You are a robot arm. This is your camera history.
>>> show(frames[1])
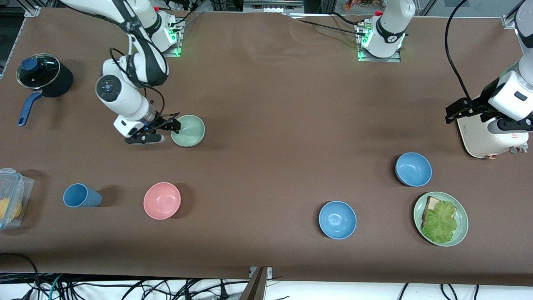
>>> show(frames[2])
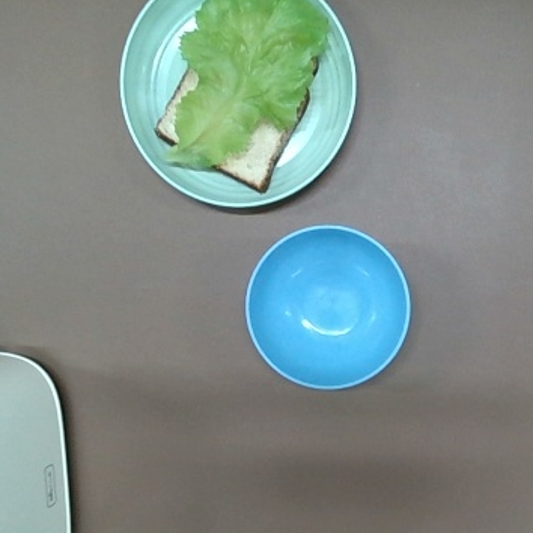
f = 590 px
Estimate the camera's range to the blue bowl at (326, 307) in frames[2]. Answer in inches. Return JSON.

{"answer_in": 20.5}

